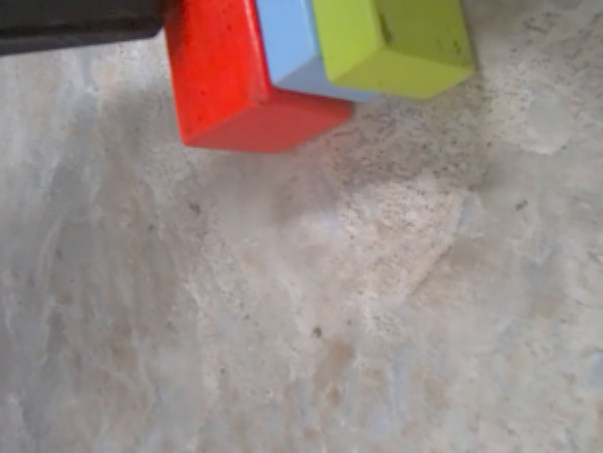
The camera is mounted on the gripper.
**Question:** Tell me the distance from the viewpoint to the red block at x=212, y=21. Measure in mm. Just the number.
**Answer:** 111

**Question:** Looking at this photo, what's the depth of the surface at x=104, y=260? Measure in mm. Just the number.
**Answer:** 208

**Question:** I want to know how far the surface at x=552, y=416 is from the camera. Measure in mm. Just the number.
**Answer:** 91

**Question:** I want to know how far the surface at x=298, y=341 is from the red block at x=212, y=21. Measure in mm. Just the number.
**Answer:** 79

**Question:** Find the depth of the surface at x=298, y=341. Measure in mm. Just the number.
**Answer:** 139

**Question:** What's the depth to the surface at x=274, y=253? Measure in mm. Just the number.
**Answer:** 145

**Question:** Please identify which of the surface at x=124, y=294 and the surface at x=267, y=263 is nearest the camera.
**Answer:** surface at x=267, y=263

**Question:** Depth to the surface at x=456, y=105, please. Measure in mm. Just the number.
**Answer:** 102

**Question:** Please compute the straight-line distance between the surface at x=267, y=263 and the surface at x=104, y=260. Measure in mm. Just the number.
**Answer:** 88

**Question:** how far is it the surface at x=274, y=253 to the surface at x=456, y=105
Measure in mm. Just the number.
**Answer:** 67

